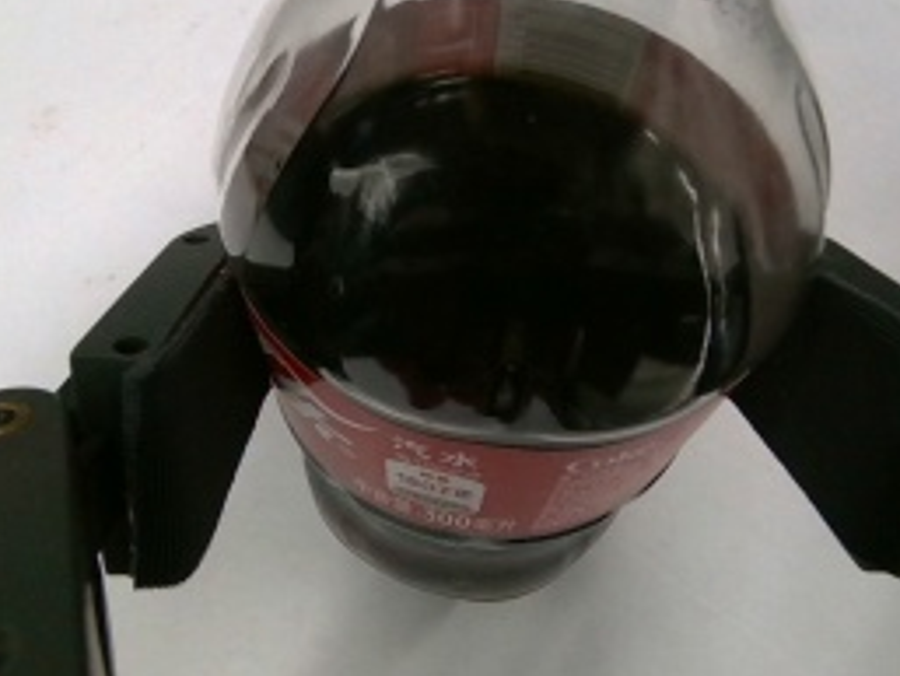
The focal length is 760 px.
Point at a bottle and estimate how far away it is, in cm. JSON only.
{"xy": [520, 166], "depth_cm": 6.7}
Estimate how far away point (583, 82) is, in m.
0.07
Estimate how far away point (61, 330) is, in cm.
20.3
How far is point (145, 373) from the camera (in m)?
0.07
